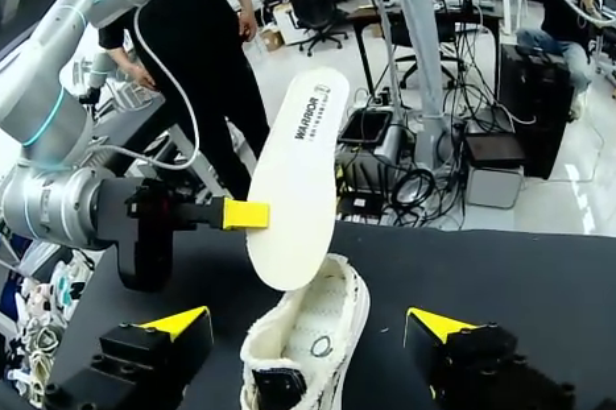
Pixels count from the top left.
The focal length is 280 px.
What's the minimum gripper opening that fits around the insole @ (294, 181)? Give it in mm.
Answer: I'd put it at 72 mm.
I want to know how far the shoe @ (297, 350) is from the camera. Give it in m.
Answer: Roughly 0.280 m from the viewpoint.
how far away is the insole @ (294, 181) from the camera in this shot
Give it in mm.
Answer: Estimated at 247 mm.
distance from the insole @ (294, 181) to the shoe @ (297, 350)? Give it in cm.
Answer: roughly 18.1 cm
